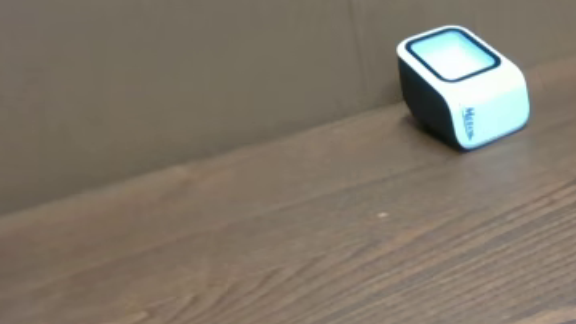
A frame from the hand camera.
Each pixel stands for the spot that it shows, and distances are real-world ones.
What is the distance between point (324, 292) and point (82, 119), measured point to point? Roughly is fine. about 39 cm
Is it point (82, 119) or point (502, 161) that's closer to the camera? point (502, 161)
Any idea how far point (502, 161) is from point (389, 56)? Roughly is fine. about 22 cm
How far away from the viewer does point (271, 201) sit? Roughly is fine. about 50 cm
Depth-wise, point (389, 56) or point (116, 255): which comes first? point (116, 255)
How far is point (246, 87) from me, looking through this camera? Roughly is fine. about 62 cm
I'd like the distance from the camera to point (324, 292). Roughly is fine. about 37 cm
